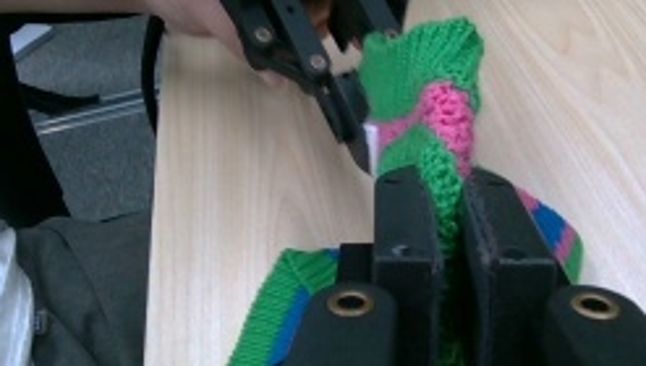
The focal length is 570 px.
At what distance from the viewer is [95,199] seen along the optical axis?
4.201 feet

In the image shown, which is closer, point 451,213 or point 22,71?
point 451,213

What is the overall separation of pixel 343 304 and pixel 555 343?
2.5 cm

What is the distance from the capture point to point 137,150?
4.434ft

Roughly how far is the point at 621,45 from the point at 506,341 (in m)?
0.288

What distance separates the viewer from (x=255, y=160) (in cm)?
30.5

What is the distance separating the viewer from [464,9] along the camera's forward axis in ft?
1.151

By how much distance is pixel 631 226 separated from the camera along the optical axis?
0.233 m

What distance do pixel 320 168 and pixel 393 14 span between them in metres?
0.091

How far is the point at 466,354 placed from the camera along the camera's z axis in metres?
0.082

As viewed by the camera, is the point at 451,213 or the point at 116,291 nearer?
the point at 451,213

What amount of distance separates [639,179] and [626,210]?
2.0cm

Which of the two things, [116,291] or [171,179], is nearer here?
[171,179]

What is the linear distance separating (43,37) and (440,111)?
1790 mm

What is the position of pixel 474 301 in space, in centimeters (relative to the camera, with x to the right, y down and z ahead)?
(2.1, 1.7, 7.8)

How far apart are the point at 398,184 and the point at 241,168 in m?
0.217

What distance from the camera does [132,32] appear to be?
162.4 centimetres

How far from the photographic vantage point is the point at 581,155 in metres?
0.262

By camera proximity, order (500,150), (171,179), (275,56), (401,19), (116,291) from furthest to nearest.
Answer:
(116,291), (171,179), (500,150), (401,19), (275,56)

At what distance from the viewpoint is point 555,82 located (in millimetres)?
295

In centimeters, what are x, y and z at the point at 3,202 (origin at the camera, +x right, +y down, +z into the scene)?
(-29.3, 1.8, 55.8)

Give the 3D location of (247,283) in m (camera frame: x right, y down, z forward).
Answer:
(-0.033, 0.045, 0.259)

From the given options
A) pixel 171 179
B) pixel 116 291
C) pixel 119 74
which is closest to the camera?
pixel 171 179
